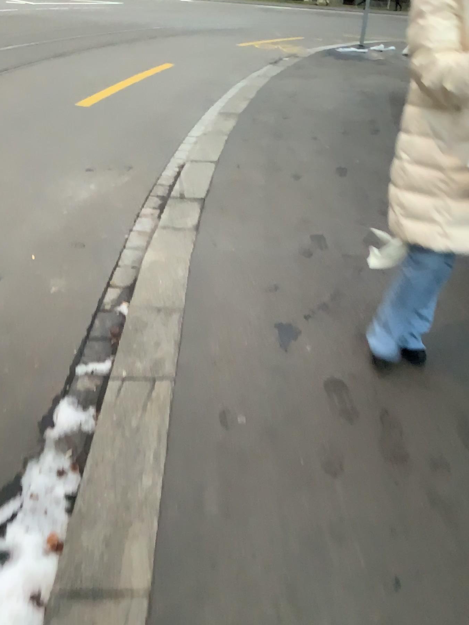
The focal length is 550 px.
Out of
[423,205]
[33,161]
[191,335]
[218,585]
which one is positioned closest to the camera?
[218,585]

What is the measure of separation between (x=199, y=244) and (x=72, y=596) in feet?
6.66

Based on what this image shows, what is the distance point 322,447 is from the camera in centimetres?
176

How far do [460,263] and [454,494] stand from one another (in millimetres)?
1218

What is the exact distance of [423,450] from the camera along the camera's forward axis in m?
1.77

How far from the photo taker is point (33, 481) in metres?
1.71

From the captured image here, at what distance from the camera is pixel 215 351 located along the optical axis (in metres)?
2.17

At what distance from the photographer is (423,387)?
2.04 m

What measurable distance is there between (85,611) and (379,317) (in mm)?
1329

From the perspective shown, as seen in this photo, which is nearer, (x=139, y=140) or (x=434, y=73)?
(x=434, y=73)

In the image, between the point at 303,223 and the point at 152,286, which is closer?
the point at 152,286

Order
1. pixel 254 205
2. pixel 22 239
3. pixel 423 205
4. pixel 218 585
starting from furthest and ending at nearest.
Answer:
pixel 254 205, pixel 22 239, pixel 423 205, pixel 218 585

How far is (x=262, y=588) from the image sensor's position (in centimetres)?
136

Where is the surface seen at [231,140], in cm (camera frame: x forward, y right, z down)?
(495, -3, -155)

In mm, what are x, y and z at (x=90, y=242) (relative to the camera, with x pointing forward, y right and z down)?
(3163, -829, -405)

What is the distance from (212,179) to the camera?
4.06m

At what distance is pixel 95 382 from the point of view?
2.14m

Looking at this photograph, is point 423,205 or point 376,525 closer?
point 376,525

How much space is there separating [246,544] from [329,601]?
0.25 meters

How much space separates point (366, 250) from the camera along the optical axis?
300 centimetres

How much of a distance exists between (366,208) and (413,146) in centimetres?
197

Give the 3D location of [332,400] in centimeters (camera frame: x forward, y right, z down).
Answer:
(196, 35, 31)

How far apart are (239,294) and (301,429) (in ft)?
2.93
